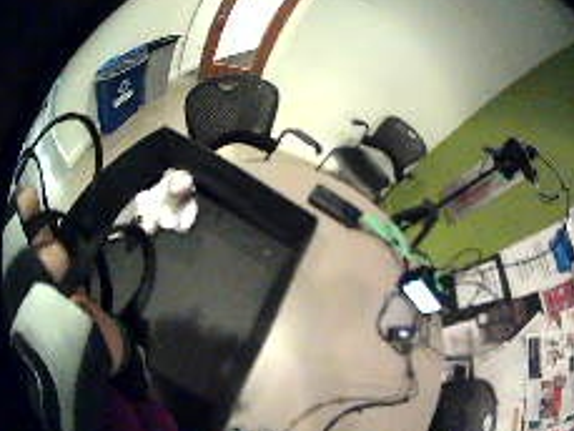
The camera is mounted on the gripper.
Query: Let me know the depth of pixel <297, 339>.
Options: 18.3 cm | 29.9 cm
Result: 29.9 cm
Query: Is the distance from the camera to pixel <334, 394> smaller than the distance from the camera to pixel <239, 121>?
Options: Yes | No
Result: Yes
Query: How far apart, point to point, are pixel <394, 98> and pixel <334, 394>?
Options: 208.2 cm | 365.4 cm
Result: 208.2 cm
